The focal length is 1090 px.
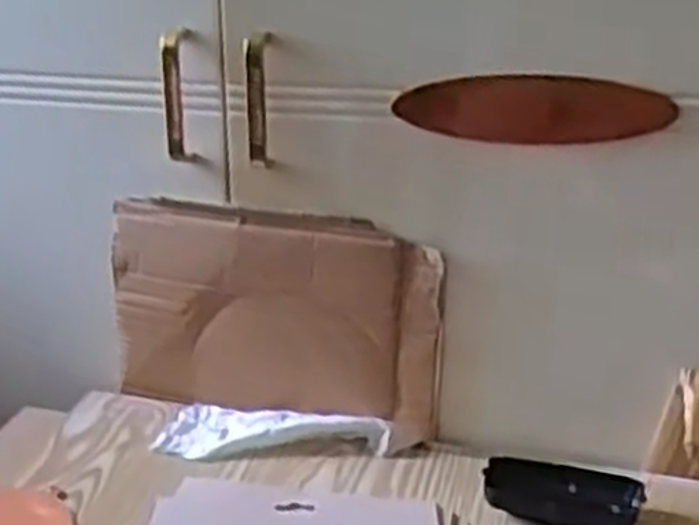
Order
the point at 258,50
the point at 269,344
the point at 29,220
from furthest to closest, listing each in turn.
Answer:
the point at 29,220 → the point at 269,344 → the point at 258,50

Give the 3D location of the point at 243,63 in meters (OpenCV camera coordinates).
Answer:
(-0.083, -0.153, 0.848)

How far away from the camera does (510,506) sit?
778 millimetres

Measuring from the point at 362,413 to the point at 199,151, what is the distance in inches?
10.05

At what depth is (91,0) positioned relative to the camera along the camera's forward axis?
1532mm

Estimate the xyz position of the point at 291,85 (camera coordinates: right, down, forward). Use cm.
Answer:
(-4.5, -13.6, 84.5)

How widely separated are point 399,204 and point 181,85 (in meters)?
0.198

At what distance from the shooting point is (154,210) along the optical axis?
910 millimetres

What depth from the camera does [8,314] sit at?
4.615ft

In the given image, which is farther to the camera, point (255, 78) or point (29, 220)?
point (29, 220)

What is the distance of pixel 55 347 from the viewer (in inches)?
57.64

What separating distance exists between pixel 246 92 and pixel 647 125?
30.1 centimetres

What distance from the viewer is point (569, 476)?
2.665 feet

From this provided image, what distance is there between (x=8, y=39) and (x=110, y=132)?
177 mm

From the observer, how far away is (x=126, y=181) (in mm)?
1502

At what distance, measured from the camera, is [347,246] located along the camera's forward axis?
0.871m

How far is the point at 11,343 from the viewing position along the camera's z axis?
141.2 cm

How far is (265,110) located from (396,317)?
19.4 cm

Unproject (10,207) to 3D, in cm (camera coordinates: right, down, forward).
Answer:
(-44.2, -7.2, 140.3)

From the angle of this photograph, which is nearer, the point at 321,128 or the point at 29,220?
the point at 321,128

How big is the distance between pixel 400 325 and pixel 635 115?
23.9cm

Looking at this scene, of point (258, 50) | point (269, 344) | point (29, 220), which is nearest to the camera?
point (258, 50)

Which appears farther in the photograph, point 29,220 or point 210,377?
point 29,220
